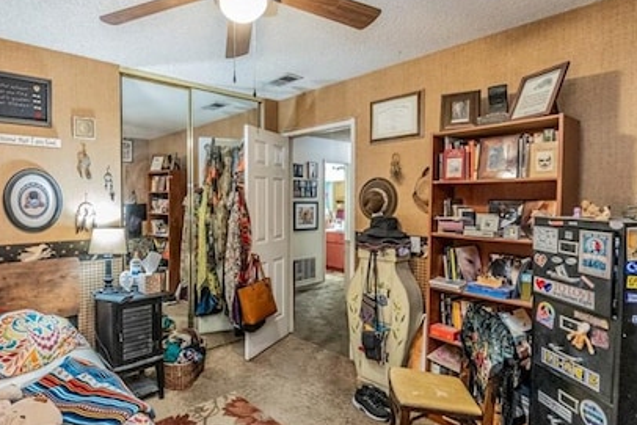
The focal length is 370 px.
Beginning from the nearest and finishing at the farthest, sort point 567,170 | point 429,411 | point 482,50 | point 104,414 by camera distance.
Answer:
point 104,414, point 429,411, point 567,170, point 482,50

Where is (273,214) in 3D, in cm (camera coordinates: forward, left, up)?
(363, 48, -2)

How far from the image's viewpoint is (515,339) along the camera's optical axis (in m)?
2.14

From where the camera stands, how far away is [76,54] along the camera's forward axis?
2445 mm

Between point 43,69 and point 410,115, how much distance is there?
2.74 m

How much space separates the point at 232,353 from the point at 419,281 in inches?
68.0

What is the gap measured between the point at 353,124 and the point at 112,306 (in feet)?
8.20

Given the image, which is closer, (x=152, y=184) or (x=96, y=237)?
(x=96, y=237)

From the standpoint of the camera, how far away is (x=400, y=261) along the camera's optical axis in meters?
2.87

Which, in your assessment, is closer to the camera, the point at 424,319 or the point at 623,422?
the point at 623,422

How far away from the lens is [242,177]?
10.8 ft

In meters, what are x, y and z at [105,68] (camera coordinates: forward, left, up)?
(2.62, 1.65, 1.12)

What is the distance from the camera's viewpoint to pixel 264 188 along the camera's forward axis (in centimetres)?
346

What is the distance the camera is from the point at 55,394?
142 cm

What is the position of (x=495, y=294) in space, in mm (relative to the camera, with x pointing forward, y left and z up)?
(2454, -999, -483)

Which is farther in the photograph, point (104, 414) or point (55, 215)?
point (55, 215)

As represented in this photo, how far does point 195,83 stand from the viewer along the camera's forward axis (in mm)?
3239

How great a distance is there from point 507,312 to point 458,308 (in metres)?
0.29

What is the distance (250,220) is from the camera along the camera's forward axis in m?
3.22

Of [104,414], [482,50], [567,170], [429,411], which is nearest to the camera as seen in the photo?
[104,414]

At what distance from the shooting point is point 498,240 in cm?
251

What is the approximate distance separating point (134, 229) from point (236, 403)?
161cm

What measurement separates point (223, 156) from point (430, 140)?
181 cm
